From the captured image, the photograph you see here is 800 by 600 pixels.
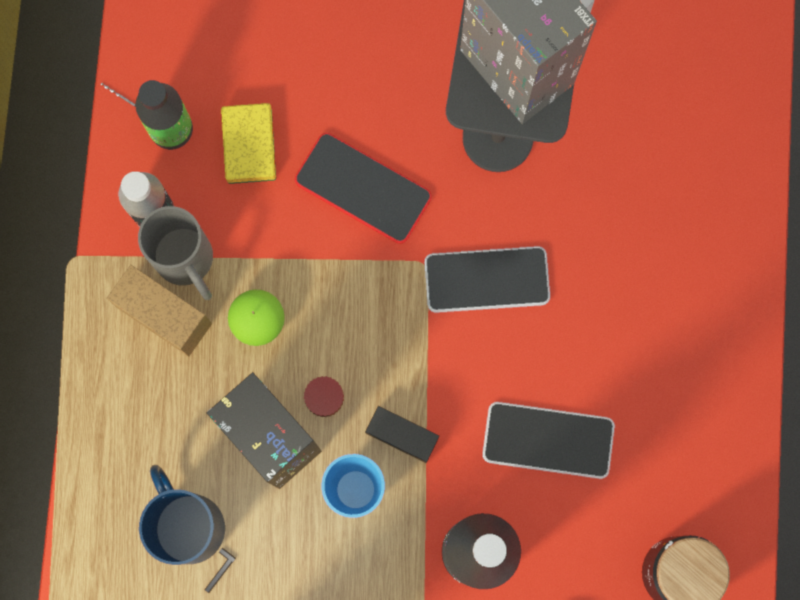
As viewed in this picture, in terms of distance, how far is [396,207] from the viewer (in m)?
1.784

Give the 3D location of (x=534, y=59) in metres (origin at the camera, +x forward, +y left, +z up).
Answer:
(1.308, -0.115, 0.205)

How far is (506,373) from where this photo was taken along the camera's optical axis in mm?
1759

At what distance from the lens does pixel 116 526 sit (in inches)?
68.14

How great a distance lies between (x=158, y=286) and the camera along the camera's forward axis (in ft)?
5.596

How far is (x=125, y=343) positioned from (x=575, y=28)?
70.8 cm

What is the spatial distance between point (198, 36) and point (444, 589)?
70.9cm

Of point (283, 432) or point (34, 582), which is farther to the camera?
point (34, 582)

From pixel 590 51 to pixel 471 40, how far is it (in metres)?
0.422

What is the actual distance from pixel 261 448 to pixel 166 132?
0.395 metres

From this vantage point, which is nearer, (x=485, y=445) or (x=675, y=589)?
(x=675, y=589)

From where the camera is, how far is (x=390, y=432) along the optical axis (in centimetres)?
172.0

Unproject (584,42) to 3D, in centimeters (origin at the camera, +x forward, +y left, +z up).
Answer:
(135.5, -16.3, 22.7)

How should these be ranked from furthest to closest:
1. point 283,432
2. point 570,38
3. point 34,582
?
point 34,582
point 283,432
point 570,38

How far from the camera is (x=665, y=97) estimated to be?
1.814 m

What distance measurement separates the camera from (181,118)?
1729mm

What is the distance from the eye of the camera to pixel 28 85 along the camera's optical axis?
256.4cm

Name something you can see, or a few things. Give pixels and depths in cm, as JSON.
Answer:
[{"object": "mug", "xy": [180, 524], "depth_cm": 172.7}, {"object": "hex key", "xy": [221, 570], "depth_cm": 171.6}]
